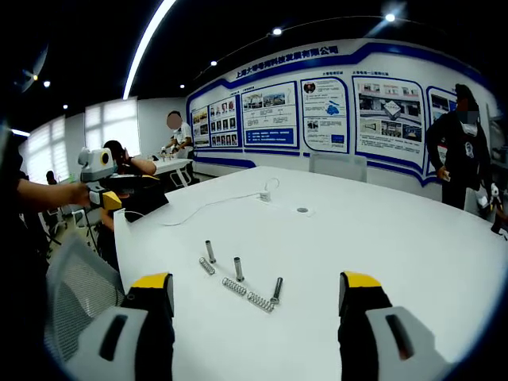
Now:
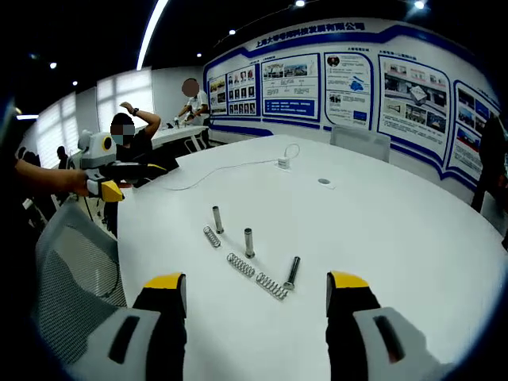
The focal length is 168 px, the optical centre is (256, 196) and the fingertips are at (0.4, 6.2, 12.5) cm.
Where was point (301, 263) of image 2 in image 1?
[283, 282]
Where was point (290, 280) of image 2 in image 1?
[276, 296]
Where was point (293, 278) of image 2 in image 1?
[277, 294]
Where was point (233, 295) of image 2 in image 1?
[230, 311]
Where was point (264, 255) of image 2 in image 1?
[252, 279]
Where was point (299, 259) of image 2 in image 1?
[282, 279]
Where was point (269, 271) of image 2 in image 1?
[257, 290]
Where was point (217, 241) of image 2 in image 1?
[212, 269]
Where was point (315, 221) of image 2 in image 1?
[295, 247]
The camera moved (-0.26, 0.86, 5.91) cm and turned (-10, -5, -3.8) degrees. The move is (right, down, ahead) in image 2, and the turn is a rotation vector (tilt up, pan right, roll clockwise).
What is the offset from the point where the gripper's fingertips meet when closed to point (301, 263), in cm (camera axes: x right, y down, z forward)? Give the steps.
In image 1: (283, 282)
Lens distortion: too large to triangulate
Depth by eye ≈ 25.5 cm
Right of the camera ≈ 7.4 cm
Down from the camera ≈ 11.2 cm
Offset = (right, down, depth) - fingertips = (7.4, 11.2, 25.5) - (0.4, 6.2, 12.5) = (7.0, 5.0, 13.0) cm
Is that point where the fingertips would close? no
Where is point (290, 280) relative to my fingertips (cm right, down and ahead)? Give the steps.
In image 1: (276, 296)
Lens distortion: too large to triangulate
Depth by eye ≈ 21.6 cm
Right of the camera ≈ 4.9 cm
Down from the camera ≈ 12.1 cm
Offset = (right, down, depth) - fingertips = (4.9, 12.1, 21.6) - (0.4, 6.2, 12.5) = (4.5, 5.9, 9.1) cm
Is that point where the fingertips would close? no
